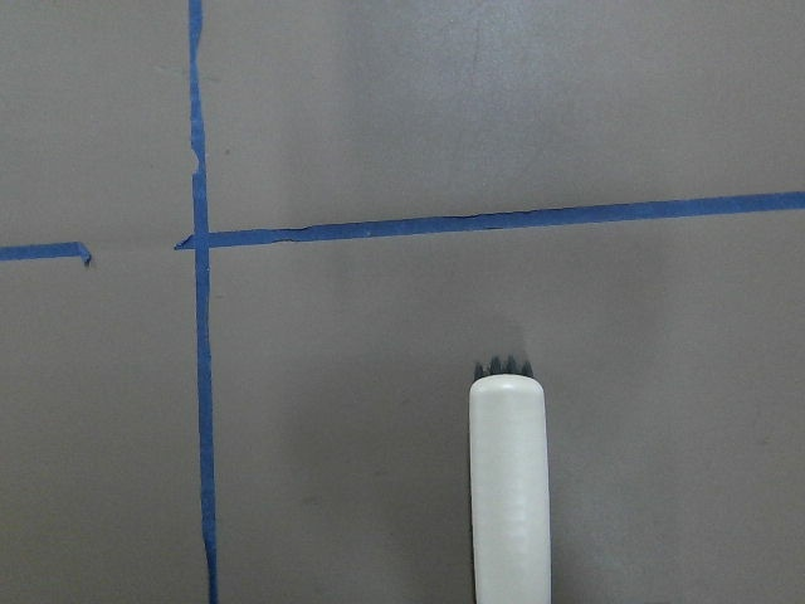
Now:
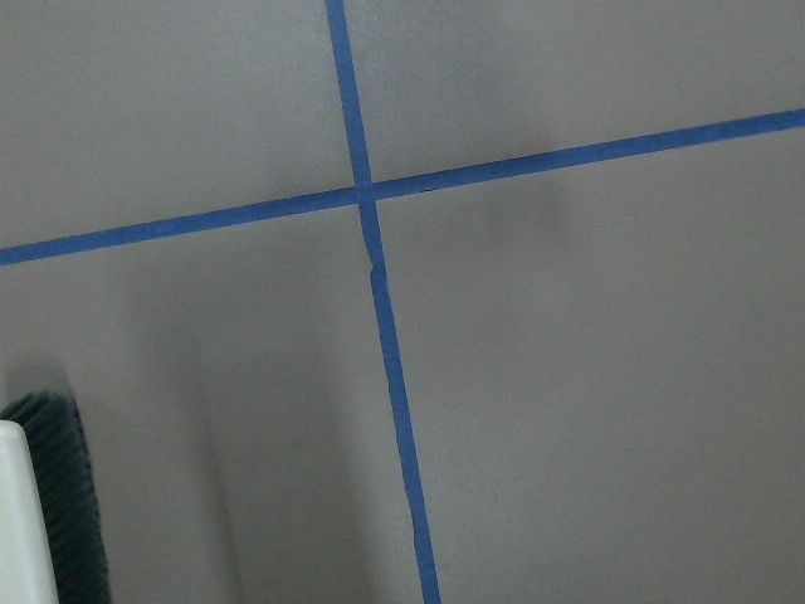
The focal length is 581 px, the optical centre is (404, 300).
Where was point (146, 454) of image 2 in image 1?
[595, 432]
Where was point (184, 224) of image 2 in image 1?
[665, 209]
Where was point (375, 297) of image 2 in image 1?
out of view
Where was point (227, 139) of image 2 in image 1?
[720, 130]
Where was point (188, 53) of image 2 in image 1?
[690, 45]
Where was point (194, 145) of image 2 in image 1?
[685, 133]
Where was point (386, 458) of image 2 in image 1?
out of view
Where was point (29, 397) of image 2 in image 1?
[483, 360]
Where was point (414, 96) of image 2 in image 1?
out of view
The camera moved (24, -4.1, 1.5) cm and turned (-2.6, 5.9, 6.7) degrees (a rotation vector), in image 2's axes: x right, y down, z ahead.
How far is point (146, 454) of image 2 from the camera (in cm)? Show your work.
Match in image 1: (595, 432)
Lens distortion: small
With the camera's turn undone = (595, 432) rotated by (2.6, -5.9, -6.7) degrees = (541, 382)
Shift in x = 541 - 146 = 395 px
Pixels from centre = 541 - 404 = 137 px
Depth = (focal length · move right - pixels from centre · move ahead) / shift = (581 · 24 - 137 · 1.5) / 395 = (13944 - 205.5) / 395 = 13738.5 / 395 = 34.8 cm
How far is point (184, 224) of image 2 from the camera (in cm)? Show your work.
Match in image 1: (665, 209)
Lens distortion: small
With the camera's turn undone = (665, 209) rotated by (2.6, -5.9, -6.7) degrees = (585, 160)
Shift in x = 585 - 184 = 401 px
Pixels from centre = 585 - 404 = 181 px
Depth = (focal length · move right - pixels from centre · move ahead) / shift = (581 · 24 - 181 · 1.5) / 401 = (13944 - 271.5) / 401 = 13672.5 / 401 = 34.1 cm
